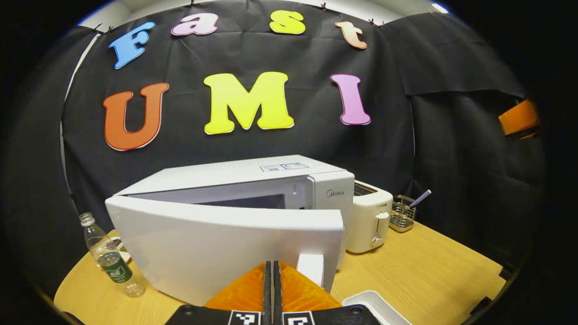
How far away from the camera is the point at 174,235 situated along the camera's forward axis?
0.15 m

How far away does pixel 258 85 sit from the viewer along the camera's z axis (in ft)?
2.25

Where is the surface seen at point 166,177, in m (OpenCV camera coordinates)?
(-0.240, 0.026, 0.307)

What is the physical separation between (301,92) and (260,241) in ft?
2.40

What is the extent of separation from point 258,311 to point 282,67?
0.86 metres

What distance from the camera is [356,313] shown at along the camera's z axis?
5.4 cm

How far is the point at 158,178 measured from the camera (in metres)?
0.29

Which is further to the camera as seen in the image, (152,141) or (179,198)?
(152,141)

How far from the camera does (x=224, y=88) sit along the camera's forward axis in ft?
2.11

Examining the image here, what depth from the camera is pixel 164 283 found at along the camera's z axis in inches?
7.13

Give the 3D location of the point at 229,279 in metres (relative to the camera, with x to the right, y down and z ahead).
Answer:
(-0.063, 0.142, 0.154)

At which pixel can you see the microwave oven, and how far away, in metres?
(233, 214), 0.148 metres

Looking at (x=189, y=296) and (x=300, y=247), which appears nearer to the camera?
(x=300, y=247)

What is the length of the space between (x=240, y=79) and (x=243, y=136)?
275 mm

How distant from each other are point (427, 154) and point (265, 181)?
960mm

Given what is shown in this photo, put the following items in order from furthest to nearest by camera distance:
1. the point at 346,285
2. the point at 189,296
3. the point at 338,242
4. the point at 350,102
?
the point at 350,102 > the point at 346,285 > the point at 189,296 > the point at 338,242

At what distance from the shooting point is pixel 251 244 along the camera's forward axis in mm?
139

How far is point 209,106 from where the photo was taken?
625 millimetres
